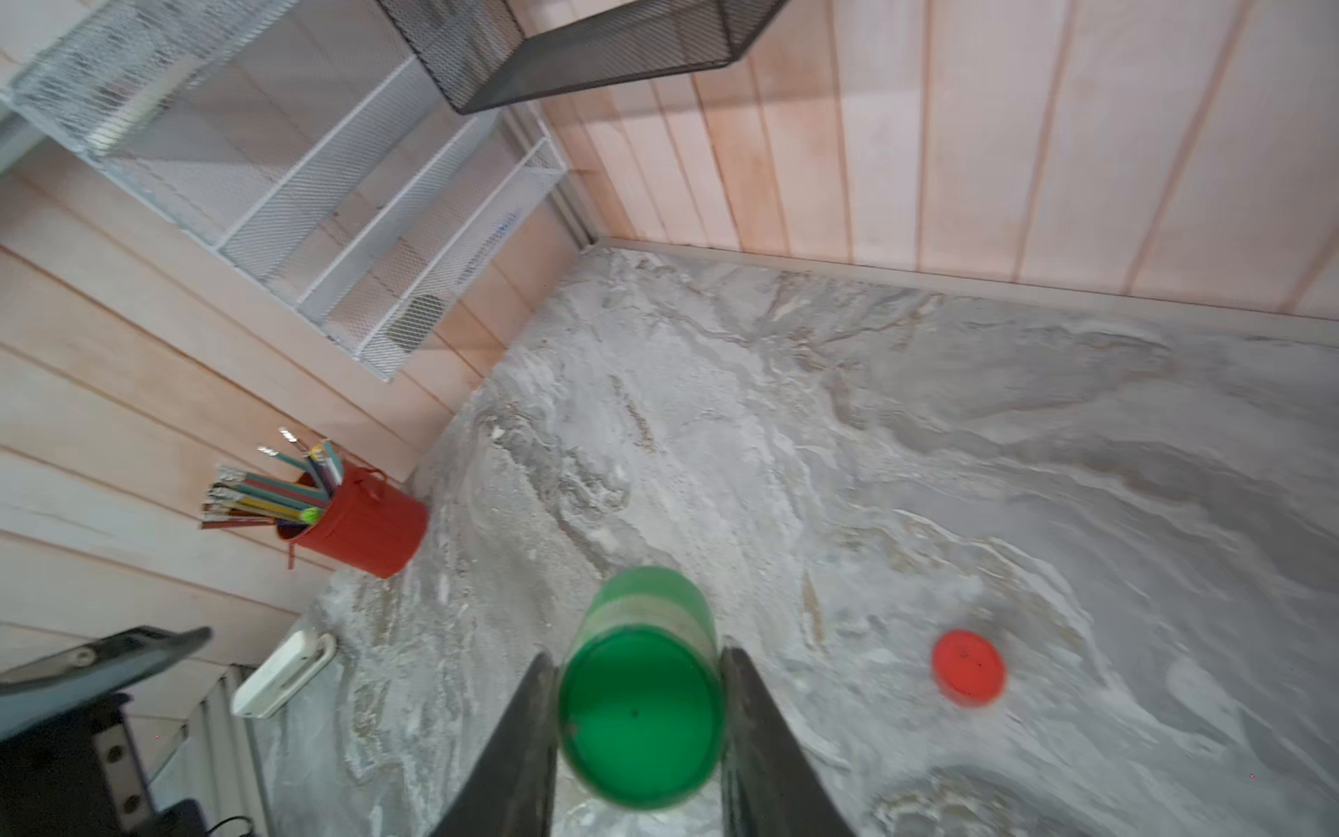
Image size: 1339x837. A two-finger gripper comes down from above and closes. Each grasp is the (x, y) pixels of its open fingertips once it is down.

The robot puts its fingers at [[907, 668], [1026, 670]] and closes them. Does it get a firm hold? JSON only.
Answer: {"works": true}

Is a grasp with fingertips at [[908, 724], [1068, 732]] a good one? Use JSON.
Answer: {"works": false, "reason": "slips"}

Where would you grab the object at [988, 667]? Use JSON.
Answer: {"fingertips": [[914, 645], [1024, 703]]}

